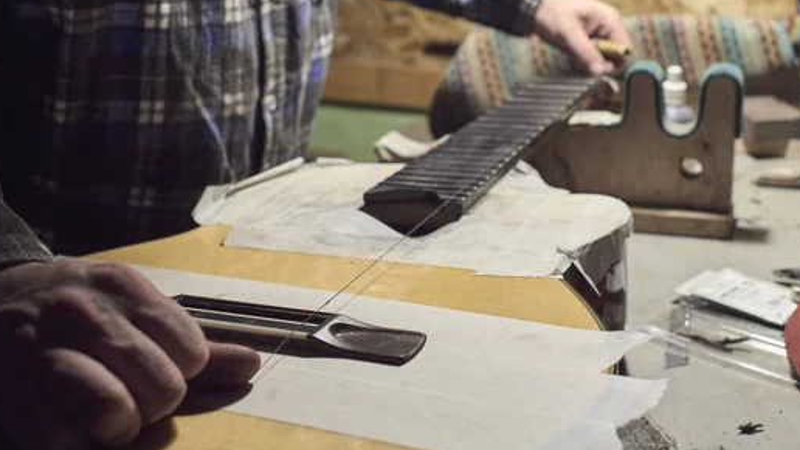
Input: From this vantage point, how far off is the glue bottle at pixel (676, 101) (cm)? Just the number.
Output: 190.9
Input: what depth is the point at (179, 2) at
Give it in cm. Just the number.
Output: 164.6
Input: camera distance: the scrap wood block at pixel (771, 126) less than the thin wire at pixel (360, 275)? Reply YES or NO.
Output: NO
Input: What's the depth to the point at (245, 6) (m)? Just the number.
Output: 1.708
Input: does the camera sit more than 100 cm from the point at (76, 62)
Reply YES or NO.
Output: YES
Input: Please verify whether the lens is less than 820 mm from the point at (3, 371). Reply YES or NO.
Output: NO
